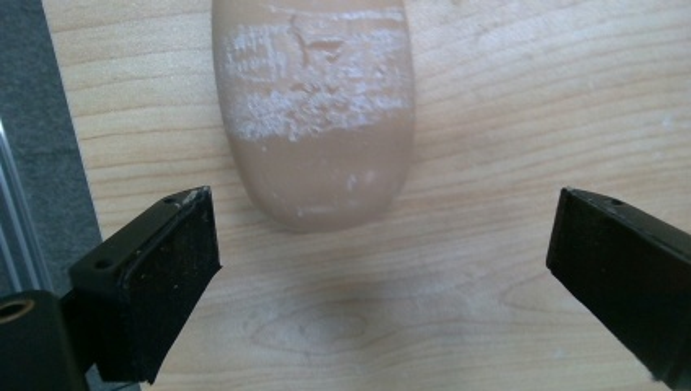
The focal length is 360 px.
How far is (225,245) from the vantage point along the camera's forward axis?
0.425 ft

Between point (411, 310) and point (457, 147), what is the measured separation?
0.213ft

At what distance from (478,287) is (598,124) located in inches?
2.93

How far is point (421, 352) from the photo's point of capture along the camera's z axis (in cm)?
14.3

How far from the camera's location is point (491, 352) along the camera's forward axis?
0.472 ft

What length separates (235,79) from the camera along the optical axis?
0.10 m

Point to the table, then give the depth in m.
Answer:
(504, 123), 0.126 m

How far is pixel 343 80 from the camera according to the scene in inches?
3.69

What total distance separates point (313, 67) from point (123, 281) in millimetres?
65

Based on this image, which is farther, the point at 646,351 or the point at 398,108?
the point at 398,108

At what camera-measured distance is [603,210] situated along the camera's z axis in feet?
0.24

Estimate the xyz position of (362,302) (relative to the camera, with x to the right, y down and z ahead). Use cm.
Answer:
(0.6, 4.1, 13.6)

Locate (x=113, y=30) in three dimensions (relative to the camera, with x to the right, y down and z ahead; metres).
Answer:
(-0.076, -0.054, 0.115)

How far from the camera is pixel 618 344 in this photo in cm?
14.5

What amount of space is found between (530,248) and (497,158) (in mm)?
37

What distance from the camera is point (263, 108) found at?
3.75 inches

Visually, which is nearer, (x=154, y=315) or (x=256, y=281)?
(x=154, y=315)

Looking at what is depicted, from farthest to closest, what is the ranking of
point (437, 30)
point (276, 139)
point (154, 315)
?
1. point (437, 30)
2. point (276, 139)
3. point (154, 315)
